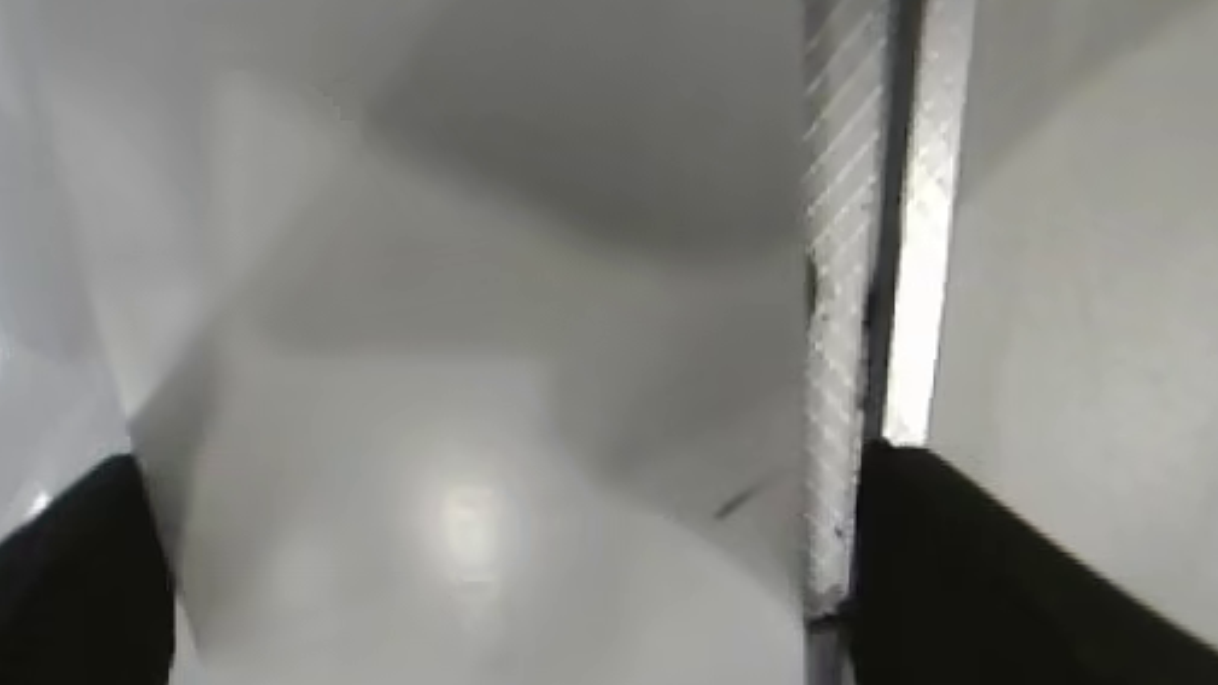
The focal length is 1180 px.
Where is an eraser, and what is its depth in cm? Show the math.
Position in the image: (444, 177)
Opposite edges: (129, 349), (804, 349)
Size in pixels = 804 - 129 = 675 px
Actual size ≈ 6.2 cm
Depth = focal length × actual size / size in pixels = 1180 × 6.2 / 675 = 10.8 cm
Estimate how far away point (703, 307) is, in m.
0.10
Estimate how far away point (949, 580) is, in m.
0.10
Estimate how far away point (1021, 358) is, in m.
0.15
